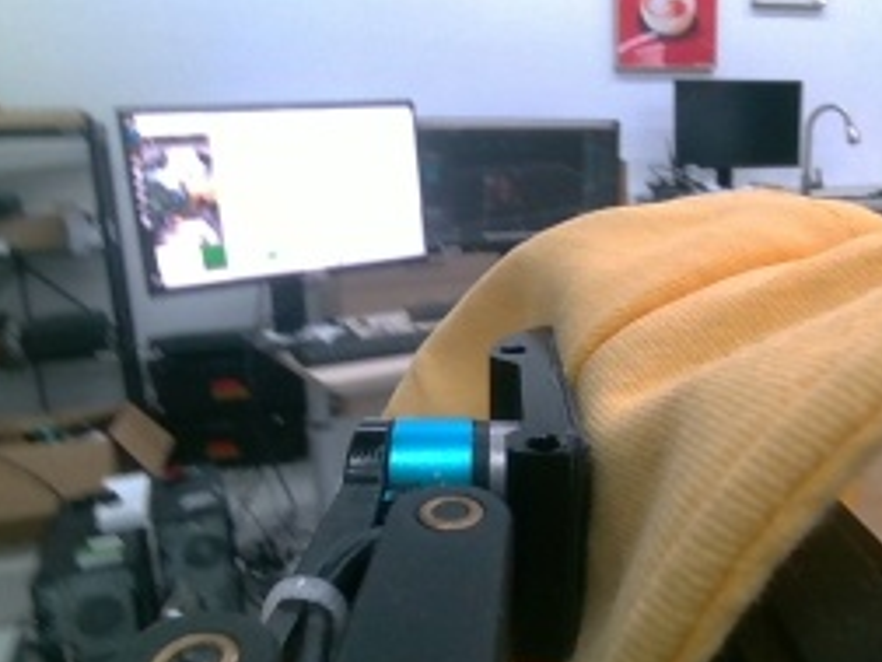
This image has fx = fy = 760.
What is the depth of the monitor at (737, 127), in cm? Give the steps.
Physical size ~ 35.3 cm
Edge pixels: (736, 166), (739, 82)
Apparent size = sqrt((739 - 736)**2 + (166 - 82)**2) = 84 px
Distance = focal length * physical size / apparent size = 760 * 35.3 / 84 = 319.4 cm
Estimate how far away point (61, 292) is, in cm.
277.6
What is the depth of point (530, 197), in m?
1.929
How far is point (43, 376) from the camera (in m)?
2.699
